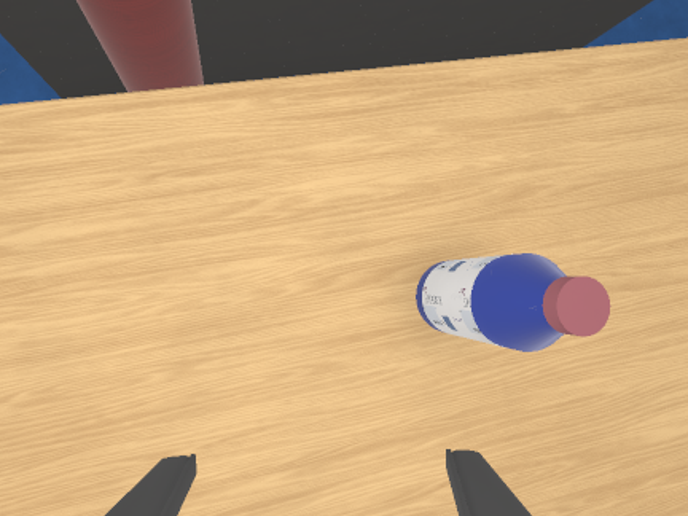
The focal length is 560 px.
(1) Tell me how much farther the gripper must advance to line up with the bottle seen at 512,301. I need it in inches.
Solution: approx. 6.8 inches
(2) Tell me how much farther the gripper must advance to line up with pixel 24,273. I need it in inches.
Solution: approx. 10.0 inches
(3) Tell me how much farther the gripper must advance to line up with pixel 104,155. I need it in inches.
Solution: approx. 11.2 inches
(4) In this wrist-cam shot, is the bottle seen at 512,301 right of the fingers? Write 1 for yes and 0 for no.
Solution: 1
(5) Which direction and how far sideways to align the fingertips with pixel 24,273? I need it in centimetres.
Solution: 21.9 centimetres left
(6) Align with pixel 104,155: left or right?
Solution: left
